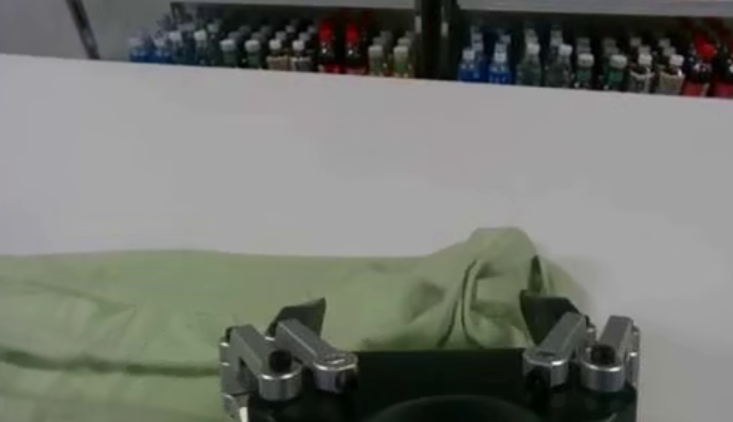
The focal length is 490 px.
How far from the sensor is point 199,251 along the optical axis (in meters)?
0.374

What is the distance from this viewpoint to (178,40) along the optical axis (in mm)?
1440

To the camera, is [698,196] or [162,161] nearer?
[698,196]

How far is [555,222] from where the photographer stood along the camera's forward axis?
37.2 cm

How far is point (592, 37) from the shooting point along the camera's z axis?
51.36 inches

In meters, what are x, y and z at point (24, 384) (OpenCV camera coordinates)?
(-0.190, 0.097, 0.296)

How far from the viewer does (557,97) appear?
21.07 inches

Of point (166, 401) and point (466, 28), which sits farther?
point (466, 28)

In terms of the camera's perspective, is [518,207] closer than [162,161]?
Yes

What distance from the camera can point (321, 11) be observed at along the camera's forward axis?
1496 millimetres

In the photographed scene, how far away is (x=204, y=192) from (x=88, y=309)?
0.133 metres

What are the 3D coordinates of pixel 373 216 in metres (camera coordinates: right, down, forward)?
(0.006, 0.004, 0.394)

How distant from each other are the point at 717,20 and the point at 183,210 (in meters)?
1.456

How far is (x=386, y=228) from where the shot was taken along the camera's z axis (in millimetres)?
381

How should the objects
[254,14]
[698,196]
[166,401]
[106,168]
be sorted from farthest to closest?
[254,14], [106,168], [698,196], [166,401]

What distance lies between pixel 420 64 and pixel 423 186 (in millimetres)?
874

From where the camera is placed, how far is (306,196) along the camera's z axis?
420mm

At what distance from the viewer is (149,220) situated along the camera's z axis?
409 mm

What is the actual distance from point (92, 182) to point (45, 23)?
227.2cm

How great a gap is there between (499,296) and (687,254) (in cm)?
15.5

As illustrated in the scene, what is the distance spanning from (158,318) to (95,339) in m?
0.035

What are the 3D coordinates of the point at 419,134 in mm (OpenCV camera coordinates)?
(54, -77, 490)

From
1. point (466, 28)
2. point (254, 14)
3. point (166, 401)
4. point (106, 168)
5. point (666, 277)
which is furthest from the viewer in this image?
point (254, 14)
